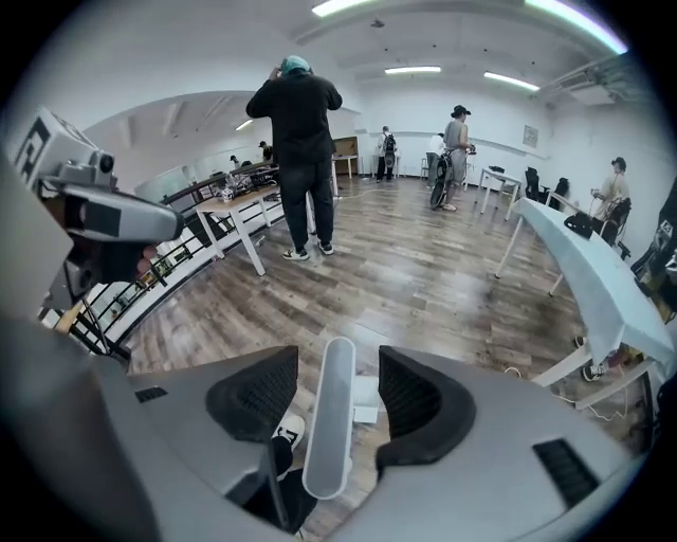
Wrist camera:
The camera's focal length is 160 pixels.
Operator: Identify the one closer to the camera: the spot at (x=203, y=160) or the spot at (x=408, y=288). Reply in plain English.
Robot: Of the two, the spot at (x=203, y=160) and the spot at (x=408, y=288), the one nearest the camera is the spot at (x=408, y=288).
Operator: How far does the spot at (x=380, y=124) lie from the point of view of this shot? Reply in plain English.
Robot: The z-distance from the camera to the spot at (x=380, y=124) is 13.0 feet.
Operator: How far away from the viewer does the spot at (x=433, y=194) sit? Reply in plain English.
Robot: From the lens, the spot at (x=433, y=194) is about 7.7 feet away.
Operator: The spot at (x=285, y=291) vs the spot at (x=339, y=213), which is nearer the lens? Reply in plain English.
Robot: Of the spot at (x=285, y=291) and the spot at (x=339, y=213), the shallower in depth is the spot at (x=285, y=291).
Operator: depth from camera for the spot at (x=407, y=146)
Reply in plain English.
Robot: The estimated depth of the spot at (x=407, y=146) from the camera is 13.3 feet.
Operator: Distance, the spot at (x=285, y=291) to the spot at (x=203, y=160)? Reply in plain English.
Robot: Straight-line distance, the spot at (x=285, y=291) to the spot at (x=203, y=160): 25.4 feet.
